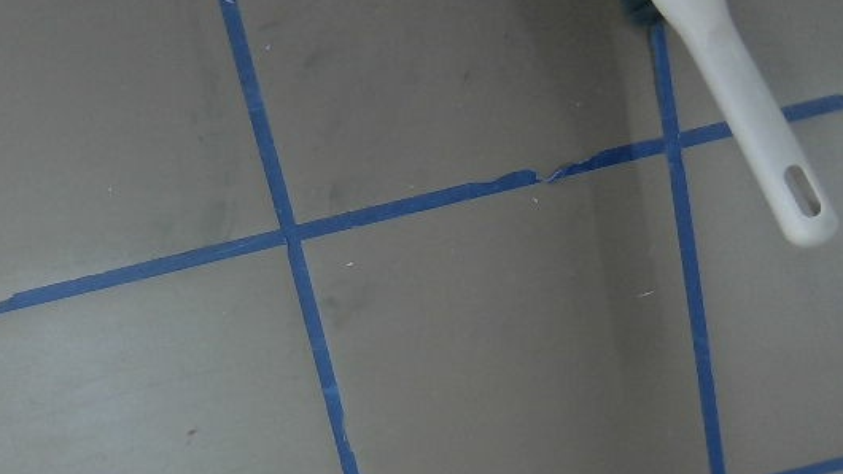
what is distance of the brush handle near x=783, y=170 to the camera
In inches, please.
14.6 in.

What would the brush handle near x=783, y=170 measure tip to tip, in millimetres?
124 mm.

